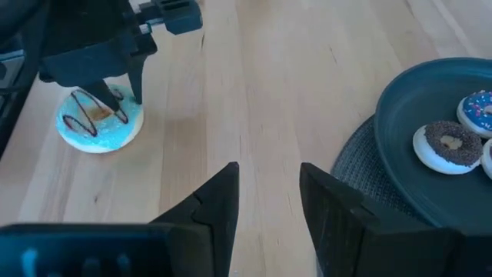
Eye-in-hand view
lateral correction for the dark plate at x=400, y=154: right
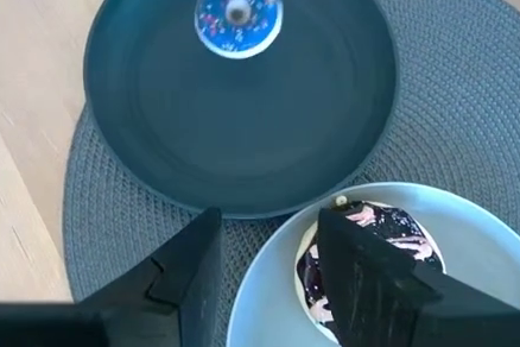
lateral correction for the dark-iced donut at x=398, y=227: right
